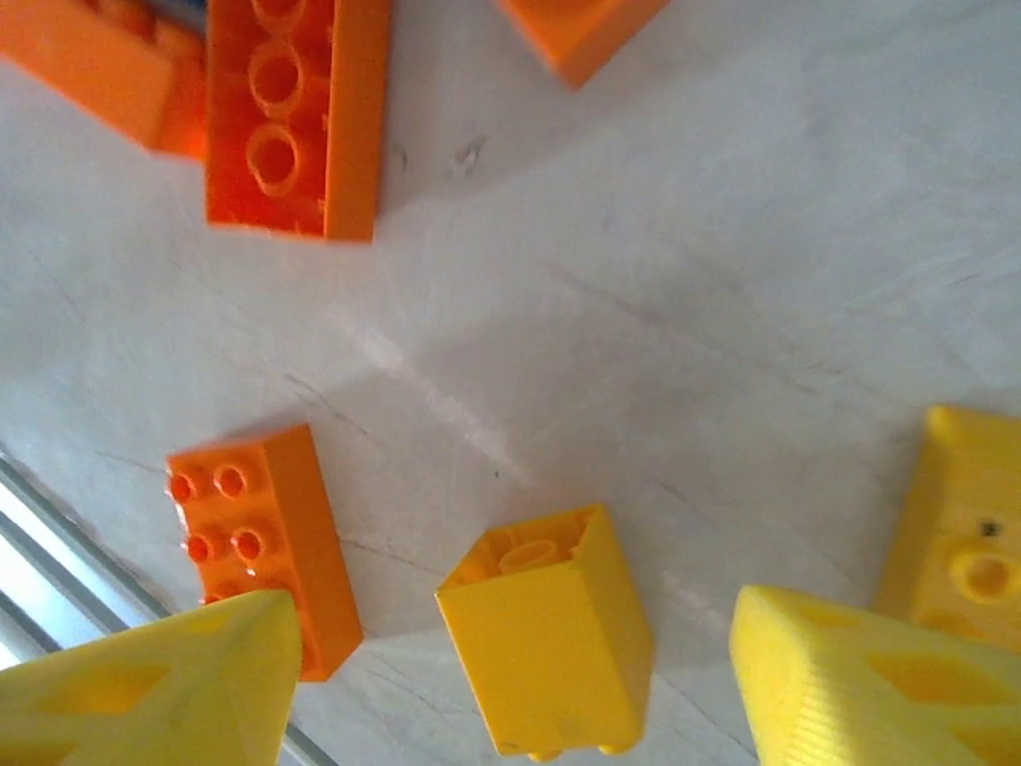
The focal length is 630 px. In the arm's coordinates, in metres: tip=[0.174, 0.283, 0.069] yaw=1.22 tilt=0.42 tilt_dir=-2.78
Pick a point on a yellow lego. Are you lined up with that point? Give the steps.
Yellow lego: at (546, 656)
Spot straight below the gripper: (560, 537)
Offset right in the image ≈ -0.001 m
Offset up in the image ≈ -0.023 m
Image right, in the arm's axes = (cos(yaw), sin(yaw)) = (cos(1.22), sin(1.22)) = (0.344, 0.939)
Image up, in the arm's axes = (-sin(yaw), cos(yaw)) = (-0.939, 0.344)
Move = offset right × image right + offset up × image up = -0.001 × (0.344, 0.939) + (-0.023) × (-0.939, 0.344) = (0.021, -0.009) m
Goal = tip + move = (0.174, 0.283) + (0.021, -0.009) = (0.195, 0.274) m
Distance to move = √(0.021² + (-0.009)²) = 0.023 m
Lined up (within 0.02 m)? 0.023 ≥ 0.02, so no
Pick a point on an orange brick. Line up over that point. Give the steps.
Orange brick: at (262, 544)
Spot straight below the gripper: (560, 537)
Offset right in the image ≈ -0.073 m
Offset up in the image ≈ -0.010 m
Image right, in the arm's axes = (cos(yaw), sin(yaw)) = (cos(1.22), sin(1.22)) = (0.344, 0.939)
Image up, in the arm's axes = (-sin(yaw), cos(yaw)) = (-0.939, 0.344)
Move = offset right × image right + offset up × image up = -0.073 × (0.344, 0.939) + (-0.010) × (-0.939, 0.344) = (-0.016, -0.072) m
Goal = tip + move = (0.174, 0.283) + (-0.016, -0.072) = (0.158, 0.211) m
Distance to move = √((-0.016)² + (-0.072)²) = 0.074 m
Lined up before moving (within 0.02 m)? 0.074 ≥ 0.02, so no
